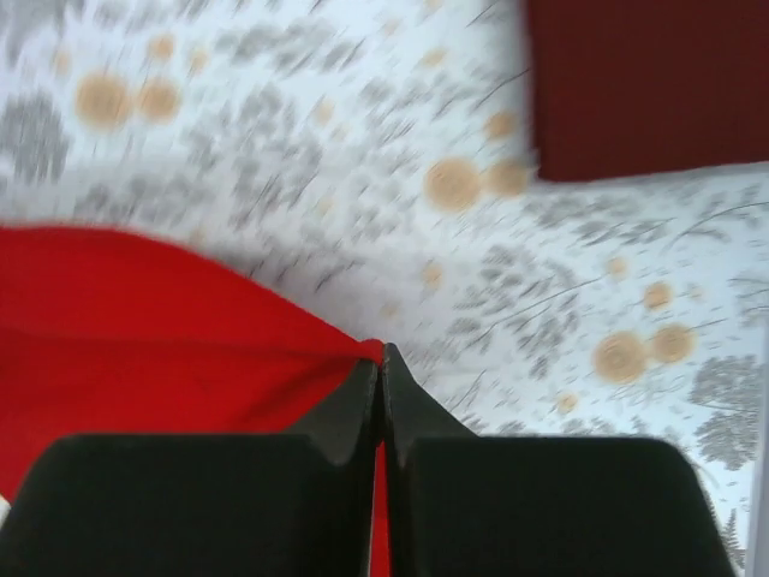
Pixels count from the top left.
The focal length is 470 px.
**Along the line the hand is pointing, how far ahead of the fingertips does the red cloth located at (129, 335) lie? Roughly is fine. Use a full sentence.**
The fingertips would draw level with the red cloth located at (129, 335) after a forward move of 4 inches.

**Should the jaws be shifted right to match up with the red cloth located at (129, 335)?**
no

